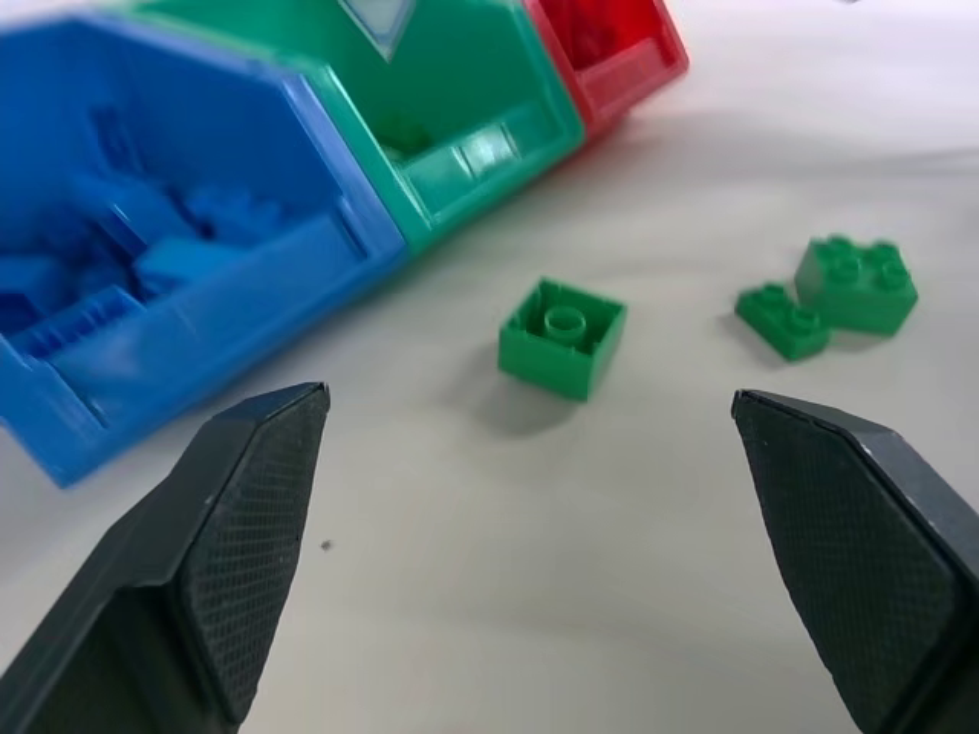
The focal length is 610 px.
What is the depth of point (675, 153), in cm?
31.7
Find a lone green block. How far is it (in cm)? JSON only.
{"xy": [562, 337], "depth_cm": 18.6}
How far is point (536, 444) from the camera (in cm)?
18.0
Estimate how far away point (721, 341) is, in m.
0.213
